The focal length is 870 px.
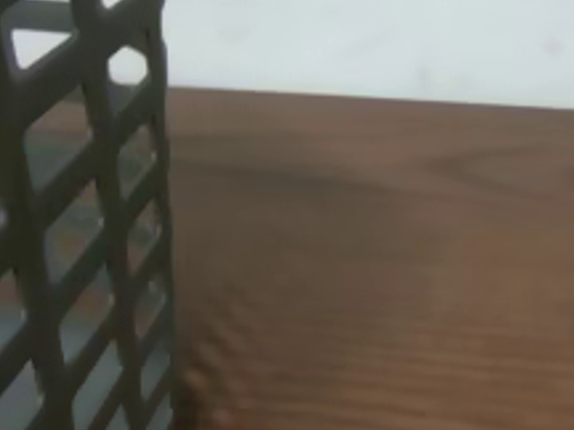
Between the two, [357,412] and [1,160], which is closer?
[1,160]

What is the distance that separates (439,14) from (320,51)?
0.088 m

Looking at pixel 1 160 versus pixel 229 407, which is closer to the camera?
pixel 1 160

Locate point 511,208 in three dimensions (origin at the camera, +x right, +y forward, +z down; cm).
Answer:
(12.6, 47.7, -0.4)

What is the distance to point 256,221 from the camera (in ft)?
1.593

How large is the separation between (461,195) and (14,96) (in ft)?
1.147

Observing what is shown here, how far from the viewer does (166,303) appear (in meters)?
0.287

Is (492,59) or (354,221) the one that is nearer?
(354,221)

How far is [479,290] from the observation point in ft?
1.356

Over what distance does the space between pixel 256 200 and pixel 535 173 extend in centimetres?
16.6

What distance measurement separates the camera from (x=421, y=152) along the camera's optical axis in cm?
54.8

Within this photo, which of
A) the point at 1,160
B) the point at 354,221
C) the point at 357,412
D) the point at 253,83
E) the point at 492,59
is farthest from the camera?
the point at 253,83

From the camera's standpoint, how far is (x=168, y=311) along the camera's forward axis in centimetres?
29.2

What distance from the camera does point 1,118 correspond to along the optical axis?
0.177m

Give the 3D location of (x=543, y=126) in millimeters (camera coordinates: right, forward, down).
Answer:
(173, 570, -62)

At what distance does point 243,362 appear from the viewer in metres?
0.383

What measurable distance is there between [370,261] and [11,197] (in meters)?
0.275

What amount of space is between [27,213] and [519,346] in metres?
0.245

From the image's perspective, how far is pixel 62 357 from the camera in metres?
0.218

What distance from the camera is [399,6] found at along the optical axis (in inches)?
23.15

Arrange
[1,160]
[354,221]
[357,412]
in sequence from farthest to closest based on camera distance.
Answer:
[354,221]
[357,412]
[1,160]

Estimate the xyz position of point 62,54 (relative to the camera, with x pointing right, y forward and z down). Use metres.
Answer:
(-0.044, 0.196, -0.033)

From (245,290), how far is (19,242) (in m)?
0.246
